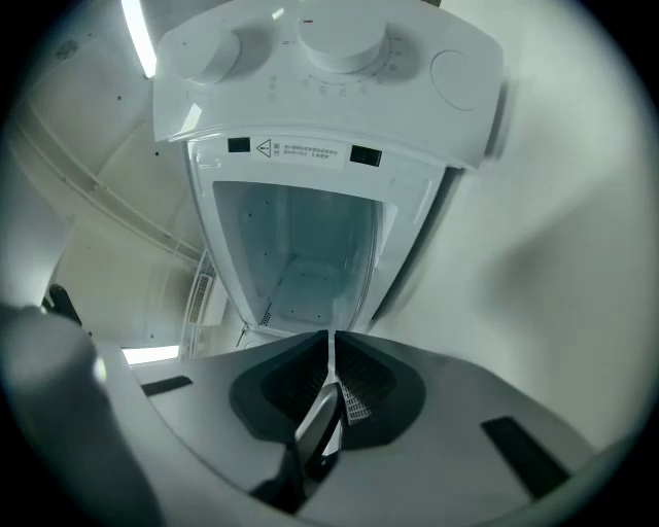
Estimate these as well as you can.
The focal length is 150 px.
lens-to-spot at (470, 239) distance (centimeters) = 9
depth at the spot at (445, 207) (centimeters) = 12
estimated depth of the spot at (342, 134) (centimeters) = 9
camera range to the spot at (427, 287) (centimeters) = 14
the spot at (466, 258) depth estimate (centimeters) = 9
